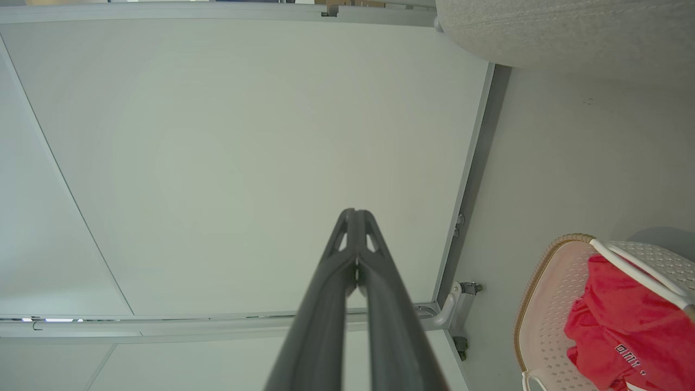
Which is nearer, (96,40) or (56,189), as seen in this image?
(96,40)

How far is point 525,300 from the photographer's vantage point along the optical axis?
454 millimetres

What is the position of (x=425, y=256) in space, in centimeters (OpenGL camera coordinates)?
(28.1, -21.9, -95.4)

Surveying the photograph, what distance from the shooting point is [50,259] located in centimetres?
84.3

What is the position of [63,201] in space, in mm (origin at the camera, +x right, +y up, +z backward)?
(-842, -18, -755)

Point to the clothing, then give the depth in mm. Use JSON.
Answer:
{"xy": [630, 326], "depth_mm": 331}

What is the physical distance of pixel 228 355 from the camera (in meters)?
0.859

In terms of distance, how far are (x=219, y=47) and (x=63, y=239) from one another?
80.4cm

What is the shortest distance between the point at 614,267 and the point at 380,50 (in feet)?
2.004

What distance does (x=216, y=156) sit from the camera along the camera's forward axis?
2.408 feet

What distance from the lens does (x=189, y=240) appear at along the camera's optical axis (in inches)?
33.68

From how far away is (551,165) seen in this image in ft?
1.886

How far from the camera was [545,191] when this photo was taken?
590 millimetres

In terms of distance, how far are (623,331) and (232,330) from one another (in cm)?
103.1

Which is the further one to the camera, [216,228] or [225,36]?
[216,228]

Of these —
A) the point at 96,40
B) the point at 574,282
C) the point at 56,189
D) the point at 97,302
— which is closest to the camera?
the point at 574,282

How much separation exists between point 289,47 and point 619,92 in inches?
25.82

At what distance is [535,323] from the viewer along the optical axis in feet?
1.535
